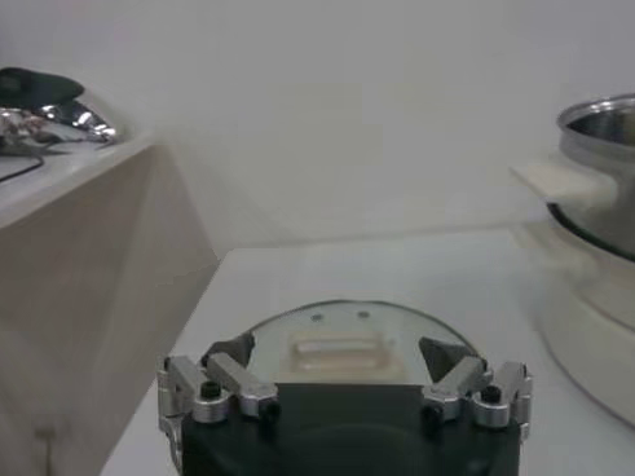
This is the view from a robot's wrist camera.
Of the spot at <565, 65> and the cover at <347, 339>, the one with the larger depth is the spot at <565, 65>.
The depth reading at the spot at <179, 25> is 58.1 centimetres.
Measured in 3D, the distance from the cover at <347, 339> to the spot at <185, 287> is 46.2 centimetres.
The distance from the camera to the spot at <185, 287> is 76.4 centimetres.
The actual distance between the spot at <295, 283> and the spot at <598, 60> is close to 49.9 centimetres.
